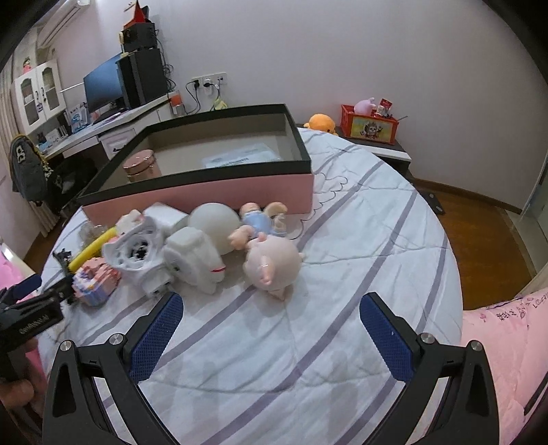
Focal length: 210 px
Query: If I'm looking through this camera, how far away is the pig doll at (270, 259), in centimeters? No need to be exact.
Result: The camera is 13 centimeters from the pig doll at (270, 259).
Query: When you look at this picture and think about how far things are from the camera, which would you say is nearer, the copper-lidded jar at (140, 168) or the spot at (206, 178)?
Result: Pretty sure it's the spot at (206, 178).
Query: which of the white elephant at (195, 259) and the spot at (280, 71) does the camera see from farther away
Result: The spot at (280, 71), by depth.
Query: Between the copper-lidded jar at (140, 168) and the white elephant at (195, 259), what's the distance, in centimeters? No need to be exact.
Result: Estimated: 17 centimeters.
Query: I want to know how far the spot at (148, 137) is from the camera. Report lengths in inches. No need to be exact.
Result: 13 inches or so.
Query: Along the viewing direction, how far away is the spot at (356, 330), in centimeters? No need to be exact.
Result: Estimated at 13 centimeters.
